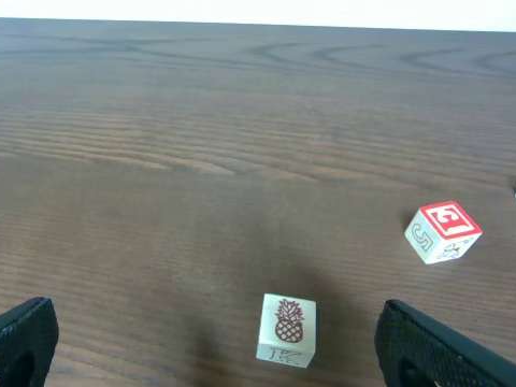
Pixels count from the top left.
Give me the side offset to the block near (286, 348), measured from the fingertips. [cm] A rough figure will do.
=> 4 centimeters right
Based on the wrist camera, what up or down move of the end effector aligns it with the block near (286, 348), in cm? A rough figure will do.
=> 8 centimeters down
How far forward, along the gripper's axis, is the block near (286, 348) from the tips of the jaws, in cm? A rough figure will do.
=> Approx. 6 centimeters
